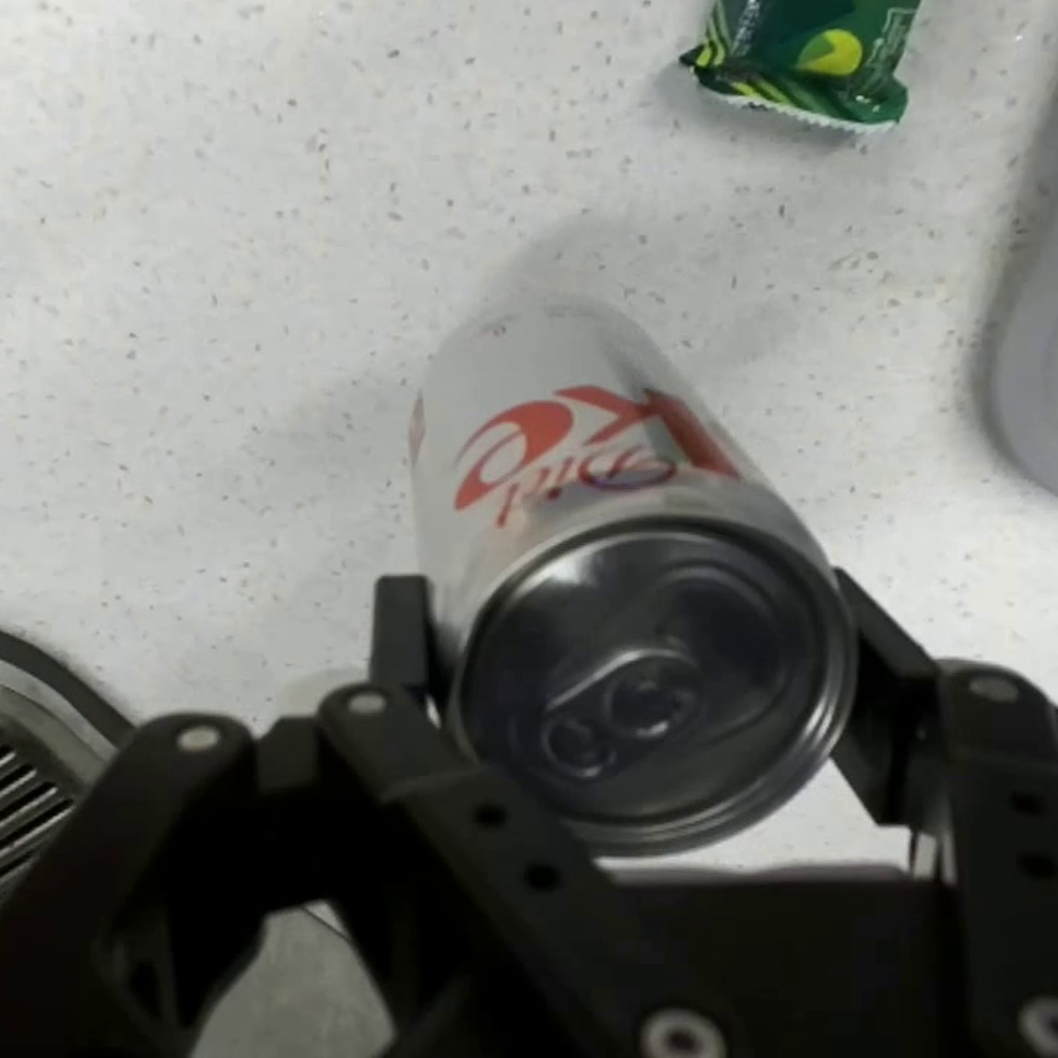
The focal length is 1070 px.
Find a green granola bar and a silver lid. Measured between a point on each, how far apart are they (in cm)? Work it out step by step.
Green granola bar: pixel (800, 56), depth ≈ 25.1 cm
Silver lid: pixel (657, 673), depth ≈ 14.6 cm
Offset in the image plane ≈ 14.1 cm
Depth offset = 25.1 - 14.6 = 10.5 cm
Distance = √(offset in the image plane² + depth offset²) = √(14.1² + 10.5²) = 17.6 cm
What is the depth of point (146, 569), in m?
0.389
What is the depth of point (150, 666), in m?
0.420
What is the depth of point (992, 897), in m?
0.081
